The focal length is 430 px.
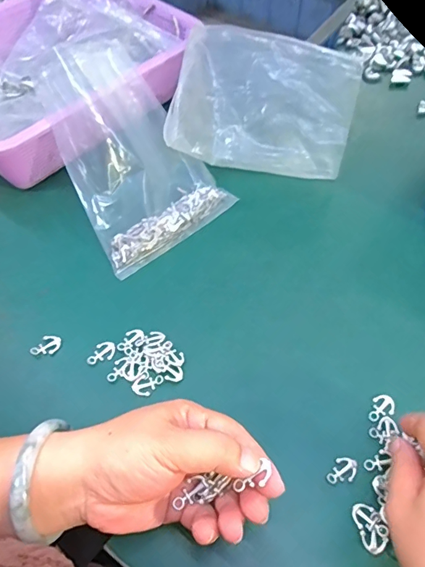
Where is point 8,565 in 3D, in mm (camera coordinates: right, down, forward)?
(-88, 123, 187)

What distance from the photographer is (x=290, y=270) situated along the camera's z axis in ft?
1.33

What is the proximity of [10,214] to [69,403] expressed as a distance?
0.22 meters

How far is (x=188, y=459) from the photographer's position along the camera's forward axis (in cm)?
23.1

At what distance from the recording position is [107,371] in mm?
343

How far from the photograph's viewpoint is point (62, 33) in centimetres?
50.5

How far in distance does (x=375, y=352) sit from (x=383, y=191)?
192 millimetres

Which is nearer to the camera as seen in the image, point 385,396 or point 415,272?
point 385,396

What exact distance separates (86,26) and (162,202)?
248 millimetres

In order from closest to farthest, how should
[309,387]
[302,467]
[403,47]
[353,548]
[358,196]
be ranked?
[353,548] < [302,467] < [309,387] < [358,196] < [403,47]

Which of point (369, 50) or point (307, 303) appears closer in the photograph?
point (307, 303)

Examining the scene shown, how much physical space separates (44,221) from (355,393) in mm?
331

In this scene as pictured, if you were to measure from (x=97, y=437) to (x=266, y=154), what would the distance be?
0.33m

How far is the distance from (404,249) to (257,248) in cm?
14.2

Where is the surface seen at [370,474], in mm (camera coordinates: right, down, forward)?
(111, 134, 303)

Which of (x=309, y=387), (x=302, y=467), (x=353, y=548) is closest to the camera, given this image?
(x=353, y=548)

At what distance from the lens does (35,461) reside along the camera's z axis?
0.779 ft

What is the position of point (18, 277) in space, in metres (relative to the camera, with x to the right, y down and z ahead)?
(-0.177, -0.005, 0.394)

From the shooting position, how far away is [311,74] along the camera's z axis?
0.43 meters

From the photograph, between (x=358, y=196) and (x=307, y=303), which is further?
(x=358, y=196)

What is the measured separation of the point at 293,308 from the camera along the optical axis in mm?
382

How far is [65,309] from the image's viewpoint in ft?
1.24

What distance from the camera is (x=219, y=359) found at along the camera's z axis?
1.152ft
